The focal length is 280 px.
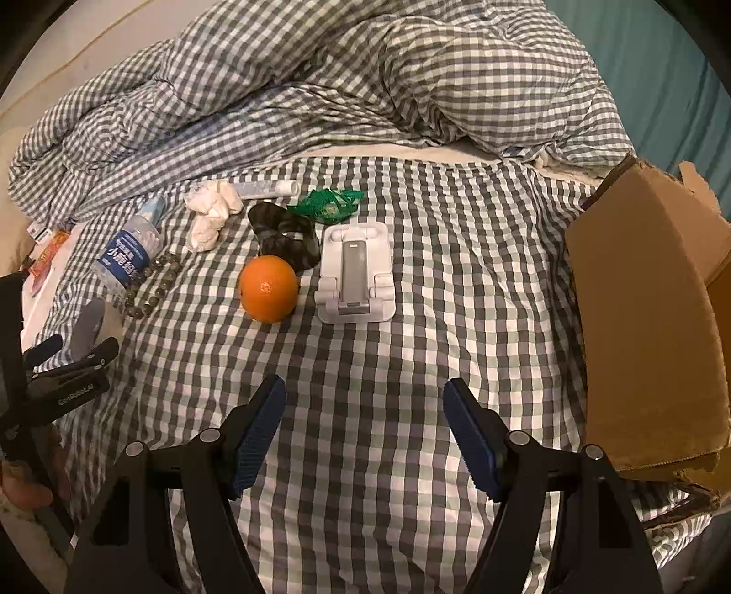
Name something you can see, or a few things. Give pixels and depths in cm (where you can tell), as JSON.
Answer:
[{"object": "black scrunchie", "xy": [283, 235], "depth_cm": 23.5}, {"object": "white phone stand", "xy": [355, 274], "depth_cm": 23.4}, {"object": "tube", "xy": [267, 188], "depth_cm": 30.7}, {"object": "teal curtain", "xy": [663, 69]}, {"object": "rumpled checked duvet", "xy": [320, 87], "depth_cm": 31.1}, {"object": "green wrapper", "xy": [328, 202], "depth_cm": 26.8}]

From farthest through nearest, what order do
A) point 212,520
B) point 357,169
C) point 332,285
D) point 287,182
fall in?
point 357,169 → point 287,182 → point 332,285 → point 212,520

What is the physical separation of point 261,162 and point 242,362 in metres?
0.33

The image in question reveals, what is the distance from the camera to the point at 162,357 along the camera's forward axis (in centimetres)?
21.4

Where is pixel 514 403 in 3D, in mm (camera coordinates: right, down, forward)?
(114, 75, 186)

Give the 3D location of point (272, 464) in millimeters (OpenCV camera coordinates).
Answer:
(-67, 113, 171)

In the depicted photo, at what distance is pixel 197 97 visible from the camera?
24.4cm

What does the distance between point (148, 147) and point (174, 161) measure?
7.4 centimetres

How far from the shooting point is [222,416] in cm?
18.7

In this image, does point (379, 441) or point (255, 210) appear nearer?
point (379, 441)

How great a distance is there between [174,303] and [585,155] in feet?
1.96

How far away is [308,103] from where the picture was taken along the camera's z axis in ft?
1.07

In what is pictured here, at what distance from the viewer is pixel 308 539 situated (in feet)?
0.46

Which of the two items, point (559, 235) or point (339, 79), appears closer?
point (559, 235)

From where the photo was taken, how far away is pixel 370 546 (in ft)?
0.46

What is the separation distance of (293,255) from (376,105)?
0.923 ft

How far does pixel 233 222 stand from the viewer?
298 mm

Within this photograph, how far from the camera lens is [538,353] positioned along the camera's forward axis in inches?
7.85
